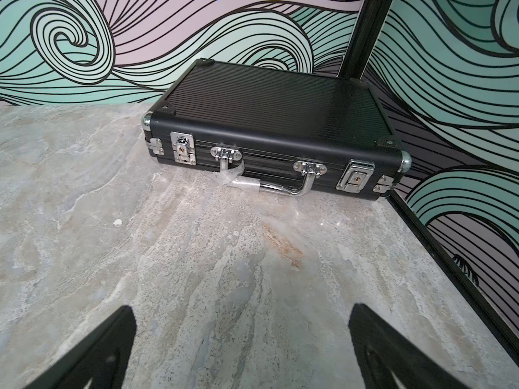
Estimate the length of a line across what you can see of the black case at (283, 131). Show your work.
Physical span ≈ 29.0 cm
Opposite edges: (145, 113), (401, 147)
Span in the image = √((401 − 145)² + (147 − 113)²) = 258 px
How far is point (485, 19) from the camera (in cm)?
24.0
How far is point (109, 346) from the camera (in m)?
0.082
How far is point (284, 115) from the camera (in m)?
0.274
